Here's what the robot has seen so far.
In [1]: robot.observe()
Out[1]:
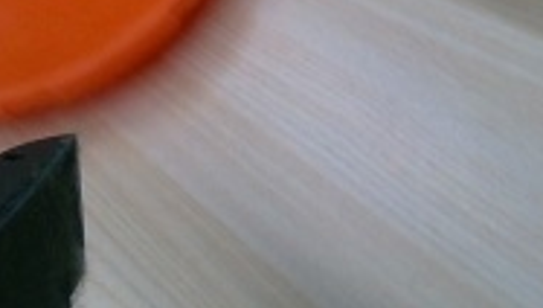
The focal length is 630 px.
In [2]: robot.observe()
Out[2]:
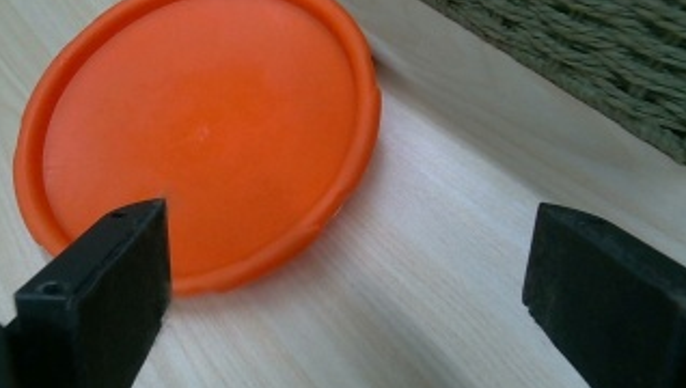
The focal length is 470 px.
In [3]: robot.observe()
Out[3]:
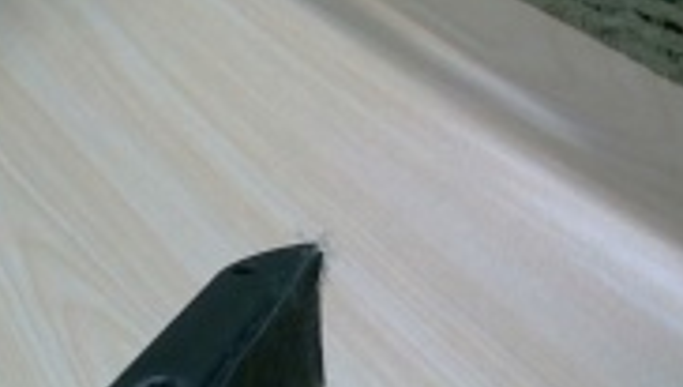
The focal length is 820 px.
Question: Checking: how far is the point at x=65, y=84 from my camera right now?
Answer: 14.6in.

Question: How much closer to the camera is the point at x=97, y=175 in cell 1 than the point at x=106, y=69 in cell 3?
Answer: 6.8in.

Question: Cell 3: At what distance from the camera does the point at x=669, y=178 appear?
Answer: 8.7in.

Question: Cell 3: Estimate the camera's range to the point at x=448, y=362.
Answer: 8.9in.

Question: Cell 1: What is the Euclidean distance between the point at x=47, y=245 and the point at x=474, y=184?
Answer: 4.5in.

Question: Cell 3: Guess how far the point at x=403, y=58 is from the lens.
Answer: 11.5in.

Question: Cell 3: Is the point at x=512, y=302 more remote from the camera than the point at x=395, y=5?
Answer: Nope.

